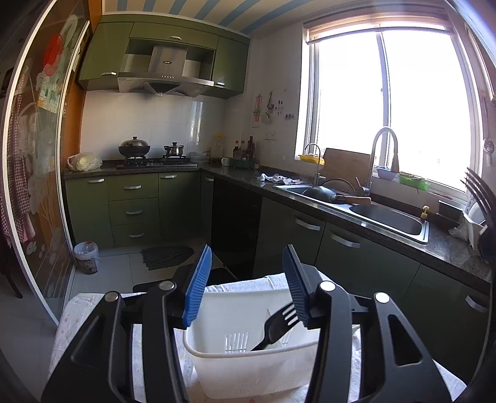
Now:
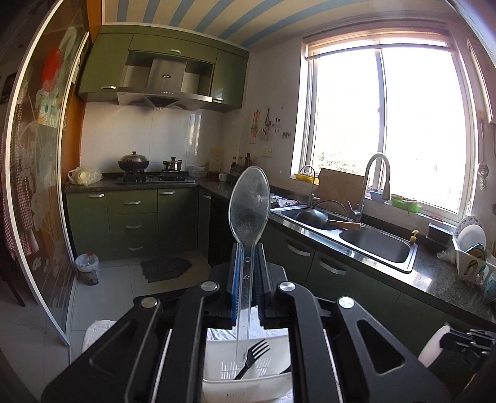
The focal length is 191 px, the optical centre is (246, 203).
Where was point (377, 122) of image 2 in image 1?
[381, 102]
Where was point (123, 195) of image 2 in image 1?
[124, 179]
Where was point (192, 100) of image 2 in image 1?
[194, 85]
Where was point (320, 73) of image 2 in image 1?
[322, 56]
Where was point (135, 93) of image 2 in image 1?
[136, 78]
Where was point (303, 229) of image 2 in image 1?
[311, 202]
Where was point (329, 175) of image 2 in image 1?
[334, 155]
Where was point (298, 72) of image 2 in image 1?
[300, 56]
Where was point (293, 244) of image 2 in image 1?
[302, 219]
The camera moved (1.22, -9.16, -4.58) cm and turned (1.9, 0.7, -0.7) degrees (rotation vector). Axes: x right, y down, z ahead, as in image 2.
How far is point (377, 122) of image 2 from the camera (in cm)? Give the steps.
Same point in image 1: (381, 102)
Lens distortion: too large to triangulate
Depth ~ 99.6 cm
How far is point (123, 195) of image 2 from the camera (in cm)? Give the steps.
Same point in image 1: (124, 179)
Lens distortion: too large to triangulate
Depth ~ 135.8 cm
